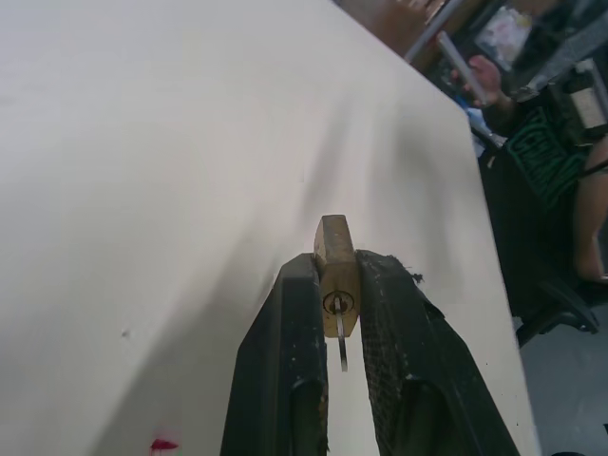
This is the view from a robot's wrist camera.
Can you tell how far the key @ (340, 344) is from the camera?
3.9 inches

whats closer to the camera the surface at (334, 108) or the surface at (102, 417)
the surface at (102, 417)

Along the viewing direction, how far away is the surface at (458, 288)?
9.6 inches

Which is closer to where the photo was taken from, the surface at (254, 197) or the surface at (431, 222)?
the surface at (254, 197)

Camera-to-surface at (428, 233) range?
10.3 inches

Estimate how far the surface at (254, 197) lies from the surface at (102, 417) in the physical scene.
4.4 inches

